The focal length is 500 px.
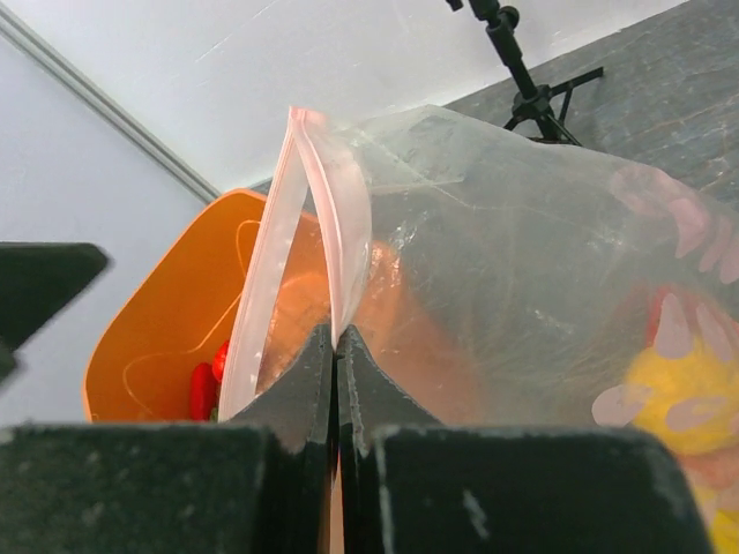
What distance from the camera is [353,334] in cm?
13.0

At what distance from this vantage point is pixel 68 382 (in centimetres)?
78.2

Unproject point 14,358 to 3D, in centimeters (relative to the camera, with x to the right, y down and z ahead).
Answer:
(-9.6, 2.2, 12.9)

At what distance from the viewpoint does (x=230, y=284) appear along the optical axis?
61.9 centimetres

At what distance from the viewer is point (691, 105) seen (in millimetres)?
469

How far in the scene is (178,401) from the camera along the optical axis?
57.9 cm

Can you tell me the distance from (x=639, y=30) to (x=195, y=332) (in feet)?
2.035

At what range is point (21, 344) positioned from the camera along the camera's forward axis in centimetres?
21.5

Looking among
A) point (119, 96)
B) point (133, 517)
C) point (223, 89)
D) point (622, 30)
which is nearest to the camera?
point (133, 517)

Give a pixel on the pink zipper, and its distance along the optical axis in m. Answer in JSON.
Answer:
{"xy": [351, 231], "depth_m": 0.138}

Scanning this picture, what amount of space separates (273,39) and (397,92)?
200mm

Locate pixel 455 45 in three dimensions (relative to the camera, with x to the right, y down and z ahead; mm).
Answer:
(115, -311, 676)

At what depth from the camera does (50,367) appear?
764mm

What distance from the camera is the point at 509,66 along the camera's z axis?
46.7cm

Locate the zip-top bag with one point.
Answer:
[547, 231]

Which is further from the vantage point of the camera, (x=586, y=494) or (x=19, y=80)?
(x=19, y=80)

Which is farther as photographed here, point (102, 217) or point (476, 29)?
point (102, 217)

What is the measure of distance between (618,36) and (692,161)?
23.1cm

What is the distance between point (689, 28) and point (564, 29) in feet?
0.461
